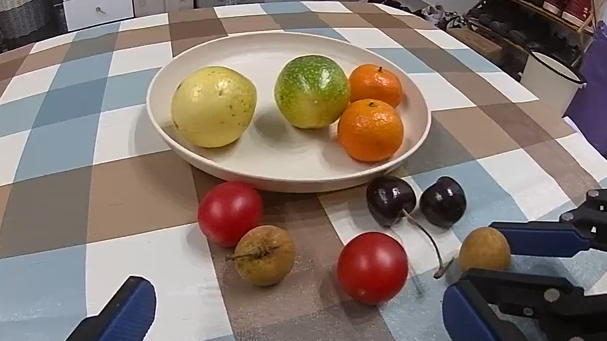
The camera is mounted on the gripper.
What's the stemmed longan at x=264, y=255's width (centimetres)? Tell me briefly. Edge to edge, the stemmed longan at x=264, y=255 spans 2.9 cm.
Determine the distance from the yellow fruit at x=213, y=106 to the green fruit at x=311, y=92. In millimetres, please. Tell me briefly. Straight-line distance, the yellow fruit at x=213, y=106 to the green fruit at x=311, y=92: 67 mm.
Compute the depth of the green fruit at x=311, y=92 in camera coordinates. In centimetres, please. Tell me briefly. The camera is separated from the green fruit at x=311, y=92 by 23.4 cm.
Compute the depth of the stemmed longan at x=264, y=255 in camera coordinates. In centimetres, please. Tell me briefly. The stemmed longan at x=264, y=255 sits 16.3 cm from the camera.
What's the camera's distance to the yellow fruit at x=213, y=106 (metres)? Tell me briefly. From the lens, the yellow fruit at x=213, y=106 is about 0.216 m away.
